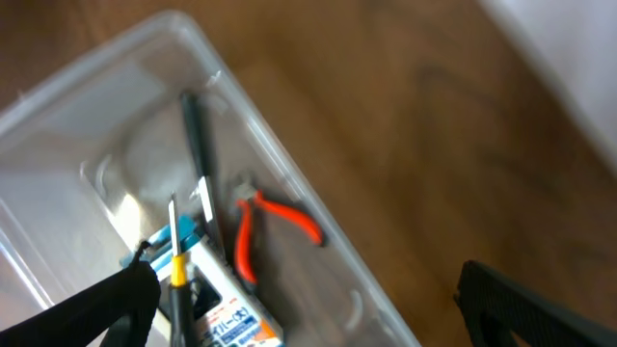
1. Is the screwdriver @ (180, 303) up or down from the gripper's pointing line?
down
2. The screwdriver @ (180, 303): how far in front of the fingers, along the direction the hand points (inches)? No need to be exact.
about 4 in
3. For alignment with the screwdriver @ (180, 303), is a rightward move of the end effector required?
no
